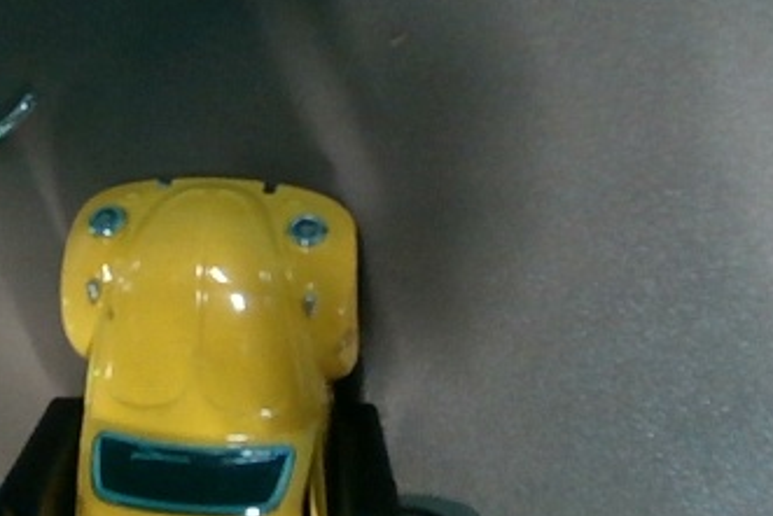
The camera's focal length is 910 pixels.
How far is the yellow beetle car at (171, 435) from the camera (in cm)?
13.9
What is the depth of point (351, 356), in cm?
14.8
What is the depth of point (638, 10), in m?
0.139
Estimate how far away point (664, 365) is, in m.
0.152
